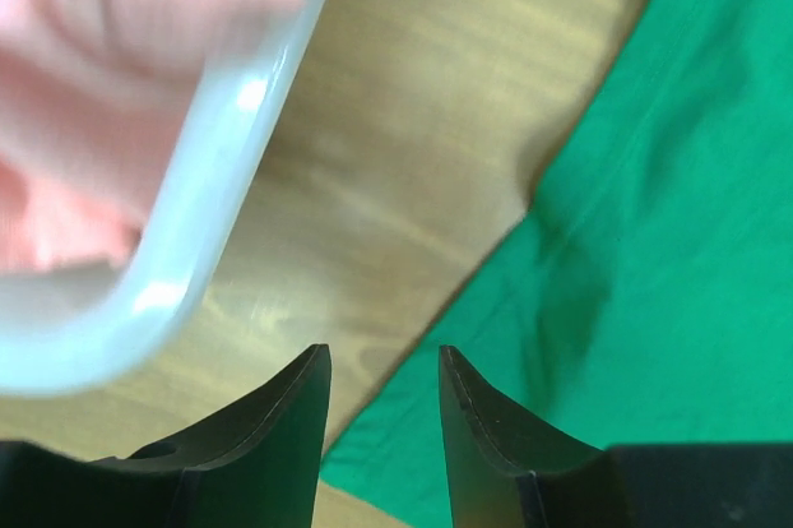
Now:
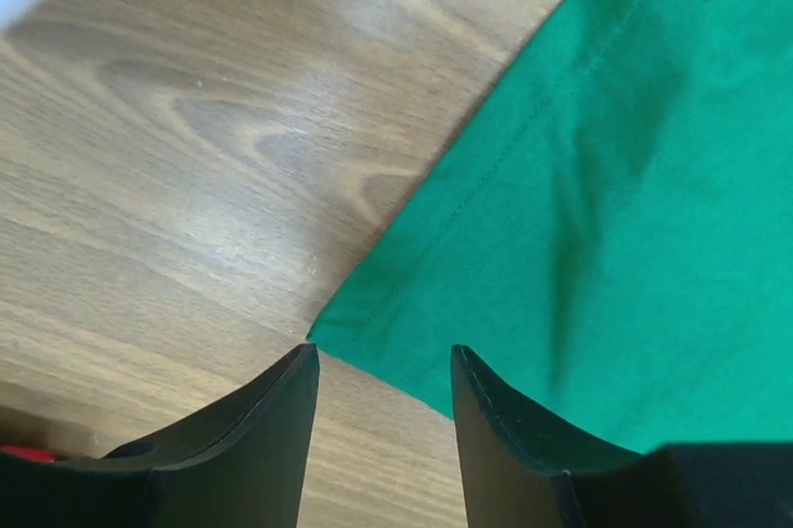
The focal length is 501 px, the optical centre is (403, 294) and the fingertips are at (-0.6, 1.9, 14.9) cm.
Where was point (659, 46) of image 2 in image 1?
[589, 266]
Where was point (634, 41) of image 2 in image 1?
[572, 259]
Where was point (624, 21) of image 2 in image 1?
[568, 239]
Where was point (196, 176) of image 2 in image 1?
[226, 348]
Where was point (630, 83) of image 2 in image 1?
[573, 286]
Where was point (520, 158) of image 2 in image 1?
[494, 333]
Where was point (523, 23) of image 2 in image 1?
[485, 239]
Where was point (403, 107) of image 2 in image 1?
[390, 298]
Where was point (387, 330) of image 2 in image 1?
[382, 467]
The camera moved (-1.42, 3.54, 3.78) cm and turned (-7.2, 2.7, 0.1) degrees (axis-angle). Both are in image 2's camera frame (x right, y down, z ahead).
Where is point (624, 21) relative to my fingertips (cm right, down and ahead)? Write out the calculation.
In image 1: (568, 239)
Lens distortion: small
Corrected for the turn = (568, 239) rotated by (7.2, -2.7, -0.1) degrees = (545, 175)
Disparity in y = 175 − 21 = 154 px
Pixels from centre = 175 − 294 = -119 px
Depth = (focal length × move down − pixels from centre × move ahead) ÷ disparity = (501 × 3.54 − (-119) × 3.78) ÷ 154 = (1773.54 − (-449.82)) ÷ 154 = 2223.36 ÷ 154 = 14.4 cm
Right of the camera ≈ 6.4 cm
Down from the camera ≈ -8.0 cm
From the fingertips = (right, down, depth) − fingertips = (6.4, -8.0, 14.4) − (-0.6, 1.9, 14.9) = (7.0, -9.9, -0.5) cm
Would closing now pinch that exact spot? no
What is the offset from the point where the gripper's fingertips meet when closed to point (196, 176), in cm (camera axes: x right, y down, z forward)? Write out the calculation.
In image 1: (226, 348)
Lens distortion: small
Corrected for the turn = (226, 348) rotated by (7.2, -2.7, -0.1) degrees = (200, 286)
Disparity in y = 286 − 176 = 110 px
Pixels from centre = 286 − 294 = -8 px
Depth = (focal length × move down − pixels from centre × move ahead) ÷ disparity = (501 × 3.54 − (-8) × 3.78) ÷ 110 = (1773.54 − (-30.24)) ÷ 110 = 1803.78 ÷ 110 = 16.4 cm
Right of the camera = (x − centre x) × depth ÷ focal length = (196 − 403) × 16.4 ÷ 501 = -6.8 cm
Down from the camera = (y − centre y) × depth ÷ focal length = (176 − 294) × 16.4 ÷ 501 = -3.9 cm
From the fingertips = (right, down, depth) − fingertips = (-6.8, -3.9, 16.4) − (-0.6, 1.9, 14.9) = (-6.2, -5.8, 1.5) cm
Would closing now pinch that exact spot? no
